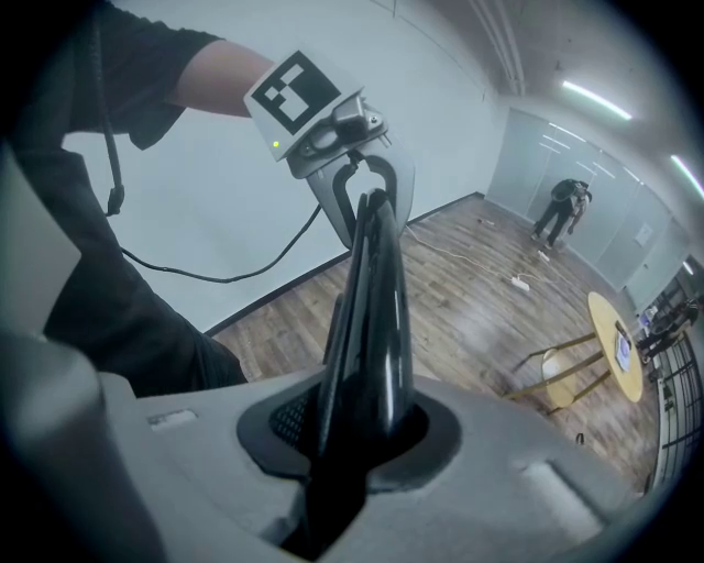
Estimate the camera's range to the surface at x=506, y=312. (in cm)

112.0cm

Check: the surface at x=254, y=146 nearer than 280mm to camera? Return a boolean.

false

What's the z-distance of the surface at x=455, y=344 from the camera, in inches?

38.7in

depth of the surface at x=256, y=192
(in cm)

75.1cm

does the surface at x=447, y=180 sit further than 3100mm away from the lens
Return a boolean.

false

